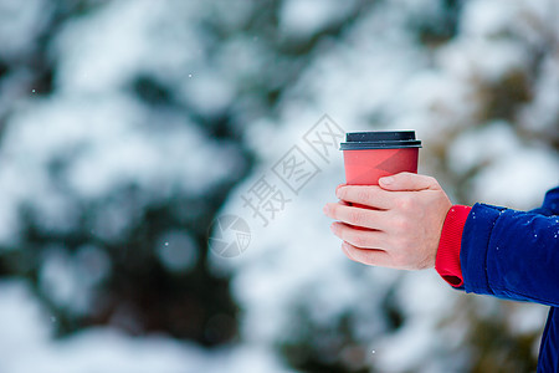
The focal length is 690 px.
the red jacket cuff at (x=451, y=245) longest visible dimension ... 8.4 centimeters.
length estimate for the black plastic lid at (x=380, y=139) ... 9.2 centimeters.
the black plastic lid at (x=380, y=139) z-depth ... 78.8 centimeters.
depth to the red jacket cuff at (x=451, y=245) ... 73.3 centimeters.
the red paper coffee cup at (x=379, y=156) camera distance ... 77.8 centimeters.
